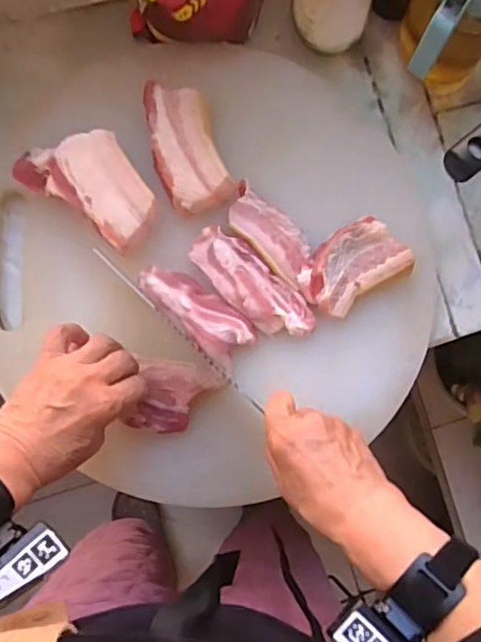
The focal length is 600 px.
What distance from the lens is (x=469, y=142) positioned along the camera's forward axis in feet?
1.575

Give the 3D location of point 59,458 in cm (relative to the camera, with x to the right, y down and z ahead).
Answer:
(-13.0, 10.1, 44.0)

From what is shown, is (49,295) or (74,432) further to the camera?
(49,295)

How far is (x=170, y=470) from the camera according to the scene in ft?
1.722

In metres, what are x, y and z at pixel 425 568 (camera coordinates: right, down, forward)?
(0.113, 0.151, 0.339)

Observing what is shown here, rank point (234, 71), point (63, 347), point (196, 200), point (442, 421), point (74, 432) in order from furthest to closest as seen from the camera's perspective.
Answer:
point (442, 421)
point (234, 71)
point (196, 200)
point (63, 347)
point (74, 432)

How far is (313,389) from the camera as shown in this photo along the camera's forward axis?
58.3 centimetres

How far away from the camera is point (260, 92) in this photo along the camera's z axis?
625 millimetres

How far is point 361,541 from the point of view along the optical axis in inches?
14.55

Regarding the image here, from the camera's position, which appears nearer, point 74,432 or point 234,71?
point 74,432

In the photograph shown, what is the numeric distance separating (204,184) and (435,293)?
0.239m

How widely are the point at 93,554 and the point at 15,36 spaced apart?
0.532 metres

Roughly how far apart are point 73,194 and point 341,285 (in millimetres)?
240

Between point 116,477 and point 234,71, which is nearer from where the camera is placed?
point 116,477

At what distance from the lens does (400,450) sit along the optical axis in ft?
3.815

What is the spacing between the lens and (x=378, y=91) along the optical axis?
2.085ft

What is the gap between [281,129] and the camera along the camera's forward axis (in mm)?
624

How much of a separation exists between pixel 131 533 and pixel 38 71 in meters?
0.526

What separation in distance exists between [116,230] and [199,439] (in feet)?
0.624

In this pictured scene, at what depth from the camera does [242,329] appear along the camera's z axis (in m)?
0.534

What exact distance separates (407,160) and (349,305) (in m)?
0.179

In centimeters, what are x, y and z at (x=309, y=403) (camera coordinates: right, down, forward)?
(6.9, 8.3, 58.5)

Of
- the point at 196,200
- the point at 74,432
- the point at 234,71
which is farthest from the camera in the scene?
the point at 234,71
